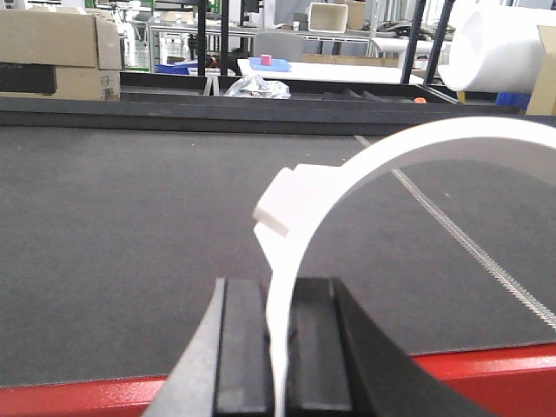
Q: Where along the depth axis is point (529, 264), counting from the camera (centimetres)?
A: 72.1 centimetres.
Q: Hey, which is nearer the camera, the big white roll at (499, 48) or point (20, 142)?
A: Point (20, 142).
Q: Is point (194, 207) less than 120 centimetres from the camera? (Y/N)
A: Y.
Q: What's the z-distance of point (425, 319) from the camera (centimetres)?
A: 57.9 centimetres.
Q: how much further is point (231, 121) than point (406, 194) from the cam
[centimetres]
A: 27.1 centimetres.
Q: What is the true 3D distance from point (406, 194) to the big white roll at (499, 48) (centimetres)?
A: 96.0 centimetres.
Q: how far is it point (231, 121) to point (238, 144)
[centimetres]
A: 10.0 centimetres.
Q: Estimate the true distance between point (194, 207) and point (20, 142). [centimetres]
A: 53.8 centimetres.
